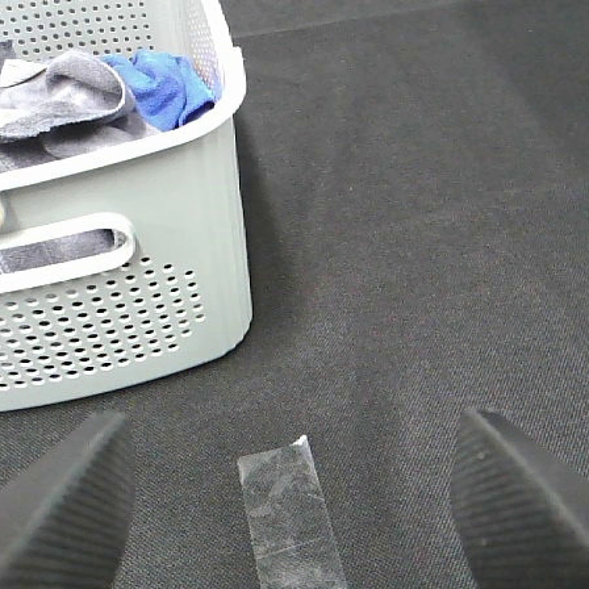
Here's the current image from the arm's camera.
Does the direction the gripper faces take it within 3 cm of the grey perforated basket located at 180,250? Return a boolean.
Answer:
false
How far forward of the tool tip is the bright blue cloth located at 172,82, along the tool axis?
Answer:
431 mm
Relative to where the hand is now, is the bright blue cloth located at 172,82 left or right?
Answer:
left
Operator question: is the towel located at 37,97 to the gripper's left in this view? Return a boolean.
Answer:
true
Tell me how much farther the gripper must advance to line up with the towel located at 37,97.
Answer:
389 mm
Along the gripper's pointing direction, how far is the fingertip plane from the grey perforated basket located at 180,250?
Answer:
227 mm
